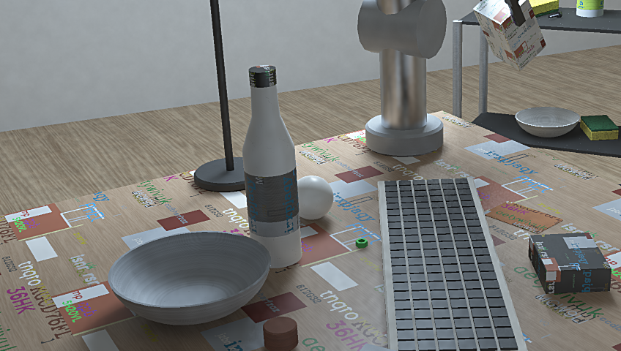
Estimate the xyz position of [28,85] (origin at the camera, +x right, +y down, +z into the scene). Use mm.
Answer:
(-1218, -390, 3966)

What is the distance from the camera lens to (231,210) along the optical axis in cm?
122.8

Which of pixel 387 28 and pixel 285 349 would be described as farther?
pixel 387 28

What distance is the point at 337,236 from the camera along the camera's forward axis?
44.70 inches

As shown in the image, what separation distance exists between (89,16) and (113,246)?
117.39 inches

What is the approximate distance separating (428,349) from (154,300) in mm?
314

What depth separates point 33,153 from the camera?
372.3 cm

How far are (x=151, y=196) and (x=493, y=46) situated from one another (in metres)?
0.744

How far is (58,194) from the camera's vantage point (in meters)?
3.297

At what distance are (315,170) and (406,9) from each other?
0.867 ft

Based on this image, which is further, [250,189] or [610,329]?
[250,189]

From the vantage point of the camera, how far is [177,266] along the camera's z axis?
1.049 metres

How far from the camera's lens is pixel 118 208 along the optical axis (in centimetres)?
125.4

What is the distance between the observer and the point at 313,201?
1.153 metres

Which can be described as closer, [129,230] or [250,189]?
[250,189]

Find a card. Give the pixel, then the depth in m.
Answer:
(523,217), 1.154 m

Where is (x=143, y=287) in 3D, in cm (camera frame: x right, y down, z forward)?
(-18.5, 12.3, 101.4)

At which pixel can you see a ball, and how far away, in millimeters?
(314, 197), 1152 millimeters

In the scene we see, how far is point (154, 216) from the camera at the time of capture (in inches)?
48.11
